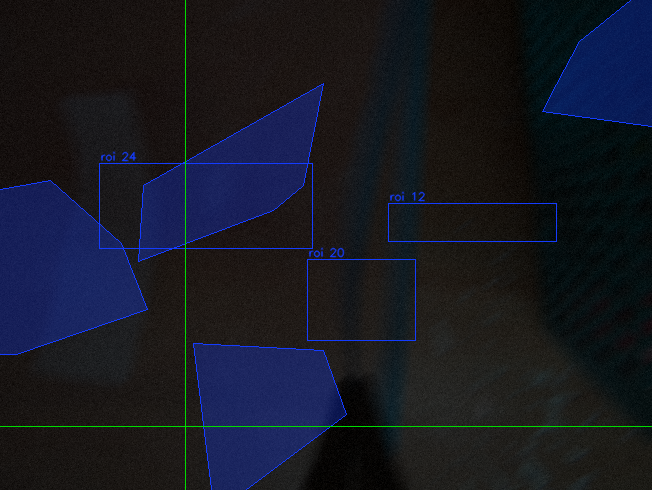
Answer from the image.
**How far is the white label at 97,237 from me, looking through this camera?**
0.19 m

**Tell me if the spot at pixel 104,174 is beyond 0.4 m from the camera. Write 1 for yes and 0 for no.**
0

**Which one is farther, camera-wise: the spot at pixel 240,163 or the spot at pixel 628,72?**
The spot at pixel 240,163

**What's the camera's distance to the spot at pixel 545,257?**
0.16 m

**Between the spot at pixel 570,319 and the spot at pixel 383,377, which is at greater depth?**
The spot at pixel 383,377

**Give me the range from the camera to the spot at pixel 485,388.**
0.19 m

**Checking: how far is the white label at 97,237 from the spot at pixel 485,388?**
0.28 m

